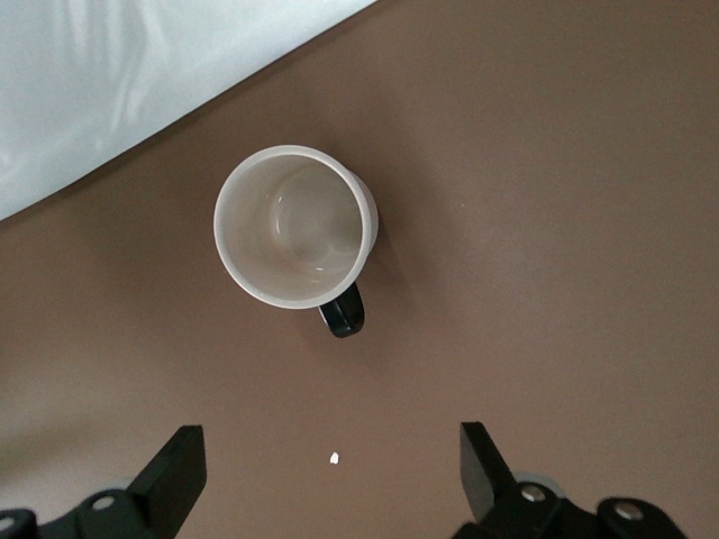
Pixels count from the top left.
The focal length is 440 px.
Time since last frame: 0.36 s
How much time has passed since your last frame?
0.36 s
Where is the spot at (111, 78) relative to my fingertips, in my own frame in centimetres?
18.4 centimeters left / 19.0 centimeters up / 19.9 centimeters forward
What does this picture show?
A white mug with a dark handle sits on a brown surface, seen from above with your black gripper fingers at the bottom edge.
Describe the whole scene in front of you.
You are looking down at a plain brown surface with an empty white mug on it, its dark handle pointing toward the bottom of the view. A shiny, pale sheet-like area fills the top left corner, and a tiny white speck lies below the mug. Your two black gripper fingers reach in from the bottom left and bottom right.
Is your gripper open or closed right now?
Open
